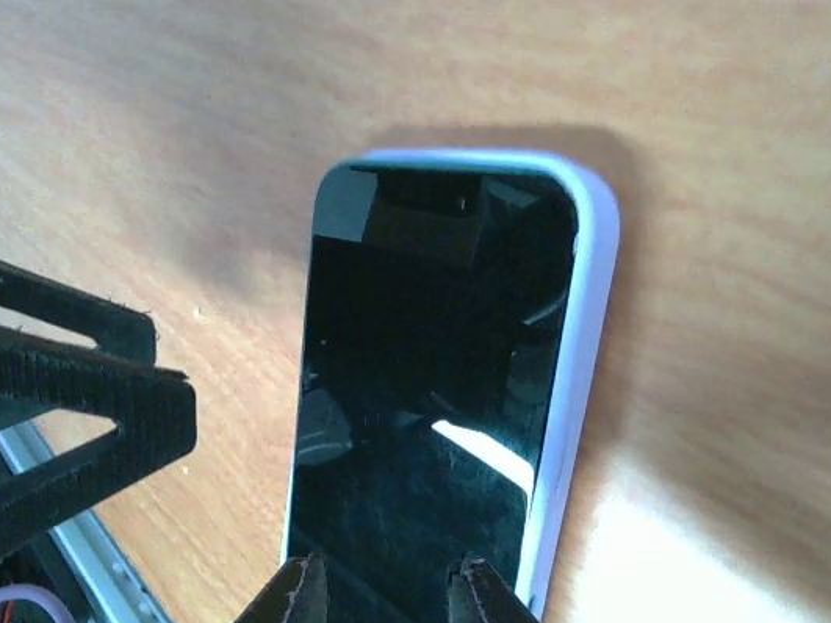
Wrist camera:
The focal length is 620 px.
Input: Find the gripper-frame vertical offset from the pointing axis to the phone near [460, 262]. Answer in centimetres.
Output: up: 3.6 centimetres
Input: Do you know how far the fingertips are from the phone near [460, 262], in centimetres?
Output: approx. 6.8 centimetres
